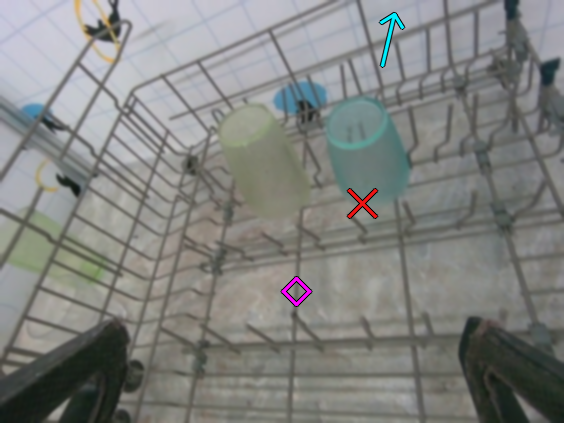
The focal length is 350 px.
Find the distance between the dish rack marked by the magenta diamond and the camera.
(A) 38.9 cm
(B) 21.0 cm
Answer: (A)
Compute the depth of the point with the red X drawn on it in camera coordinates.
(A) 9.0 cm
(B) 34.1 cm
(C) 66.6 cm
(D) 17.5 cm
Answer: (B)
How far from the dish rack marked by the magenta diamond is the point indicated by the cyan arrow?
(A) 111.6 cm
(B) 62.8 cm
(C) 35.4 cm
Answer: (C)
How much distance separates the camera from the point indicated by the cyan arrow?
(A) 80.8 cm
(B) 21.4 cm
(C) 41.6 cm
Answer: (C)
